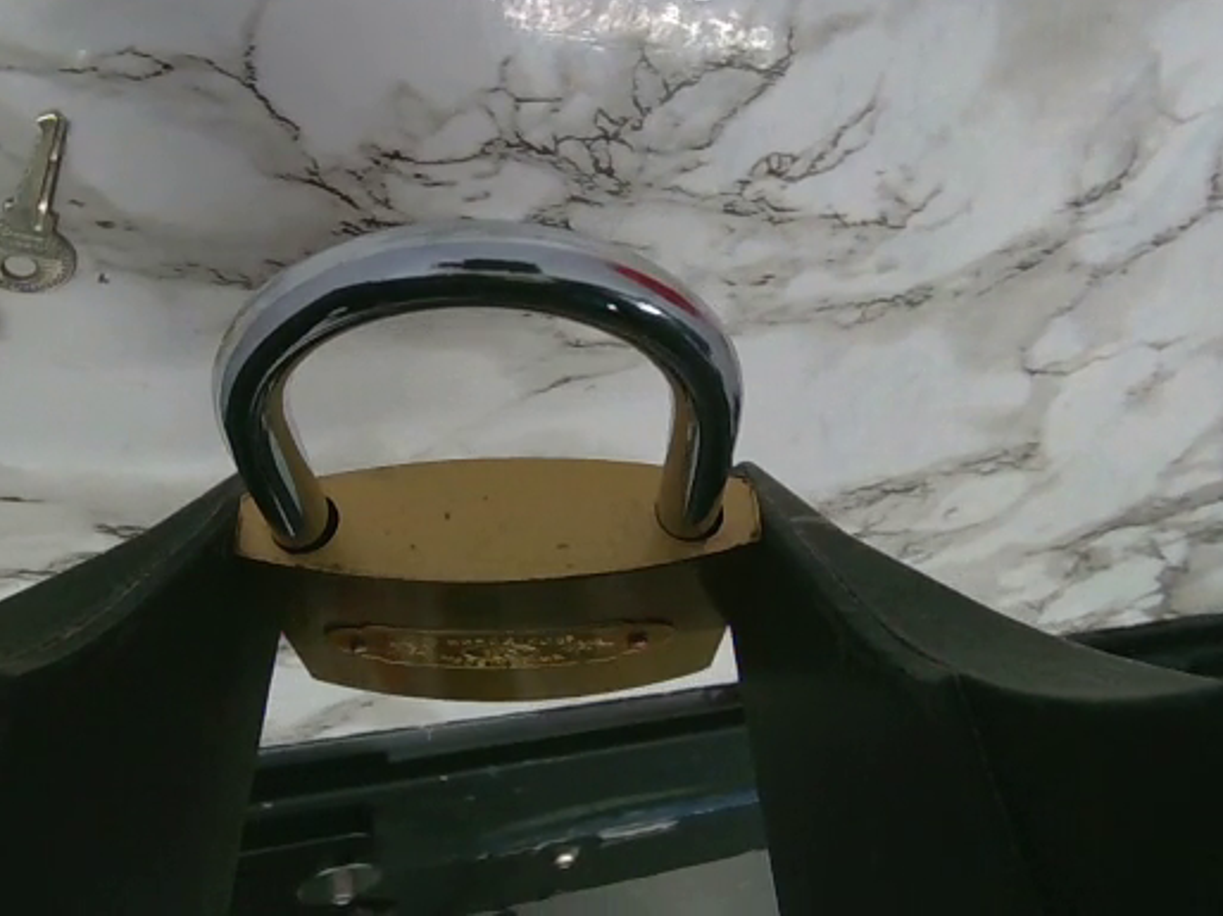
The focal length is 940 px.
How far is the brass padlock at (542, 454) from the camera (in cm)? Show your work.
Physical size ≈ 5.6 cm
Edge pixels: (247, 492), (733, 431)
Apparent size = √((733 - 247)² + (492 - 431)²) = 490 px
Distance = focal length · physical size / apparent size = 940 · 5.6 / 490 = 10.7 cm
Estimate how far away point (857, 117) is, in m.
0.18
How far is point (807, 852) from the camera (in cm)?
9.0
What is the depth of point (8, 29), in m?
0.13
